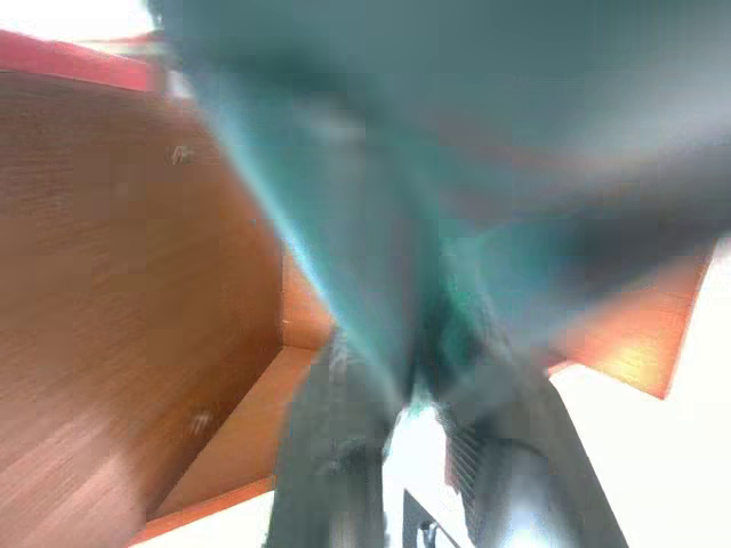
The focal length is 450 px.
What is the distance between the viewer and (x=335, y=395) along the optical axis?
6.1 cm

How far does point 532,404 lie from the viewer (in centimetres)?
6.1

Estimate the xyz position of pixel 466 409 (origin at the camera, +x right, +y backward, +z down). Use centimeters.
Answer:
(1.4, -6.3, 1.9)

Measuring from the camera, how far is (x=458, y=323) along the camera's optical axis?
6.5cm

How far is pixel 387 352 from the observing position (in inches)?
2.57

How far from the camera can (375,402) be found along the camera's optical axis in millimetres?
61

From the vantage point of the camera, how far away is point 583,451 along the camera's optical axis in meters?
0.06

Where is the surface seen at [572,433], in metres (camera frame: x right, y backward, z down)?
(0.030, -0.064, 0.023)

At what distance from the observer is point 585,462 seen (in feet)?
0.20

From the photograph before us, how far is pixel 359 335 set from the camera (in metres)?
0.06

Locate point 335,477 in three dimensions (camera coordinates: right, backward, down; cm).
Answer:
(-0.4, -5.3, 2.4)

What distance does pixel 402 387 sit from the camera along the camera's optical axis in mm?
64
